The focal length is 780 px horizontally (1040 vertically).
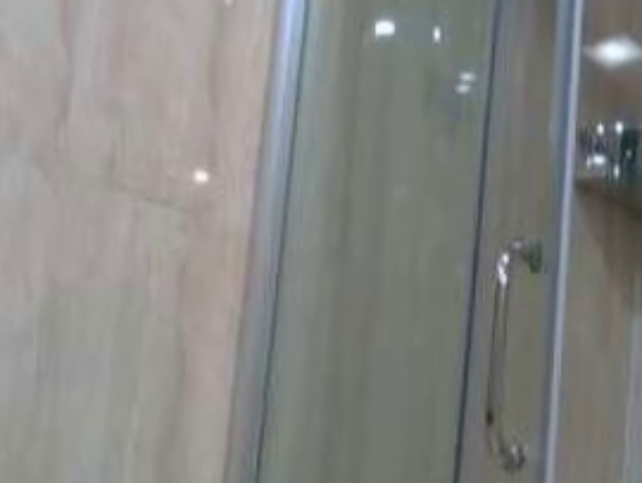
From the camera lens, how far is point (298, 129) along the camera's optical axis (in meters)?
1.07

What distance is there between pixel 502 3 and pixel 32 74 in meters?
0.53

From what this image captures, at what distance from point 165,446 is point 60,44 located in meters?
0.39

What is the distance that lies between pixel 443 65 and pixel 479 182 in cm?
12.7

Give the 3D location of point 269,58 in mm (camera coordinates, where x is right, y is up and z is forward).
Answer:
(-70, 189, 1087)

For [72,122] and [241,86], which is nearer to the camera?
[72,122]

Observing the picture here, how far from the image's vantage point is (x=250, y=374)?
101.6 cm

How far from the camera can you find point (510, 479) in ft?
2.27

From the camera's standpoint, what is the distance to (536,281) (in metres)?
0.71

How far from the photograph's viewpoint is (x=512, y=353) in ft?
2.30

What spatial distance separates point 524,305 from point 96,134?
21.04 inches

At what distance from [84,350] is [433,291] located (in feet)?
1.38

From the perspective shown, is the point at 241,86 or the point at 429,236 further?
the point at 241,86

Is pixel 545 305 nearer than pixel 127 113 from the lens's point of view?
Yes

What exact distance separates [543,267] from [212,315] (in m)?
0.46

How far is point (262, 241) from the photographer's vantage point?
1044 mm

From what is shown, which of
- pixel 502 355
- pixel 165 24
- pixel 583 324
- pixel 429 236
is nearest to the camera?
pixel 502 355

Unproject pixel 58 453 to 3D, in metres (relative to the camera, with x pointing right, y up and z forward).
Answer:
(-0.309, -0.187, 0.894)

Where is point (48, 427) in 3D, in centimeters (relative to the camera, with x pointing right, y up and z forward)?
(-31.8, -16.2, 88.9)

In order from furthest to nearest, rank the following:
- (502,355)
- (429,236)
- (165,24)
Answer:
(165,24) → (429,236) → (502,355)

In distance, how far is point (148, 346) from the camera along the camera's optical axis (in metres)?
0.96

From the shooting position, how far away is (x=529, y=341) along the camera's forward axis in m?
0.70

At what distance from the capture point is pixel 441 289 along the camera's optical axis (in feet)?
2.58
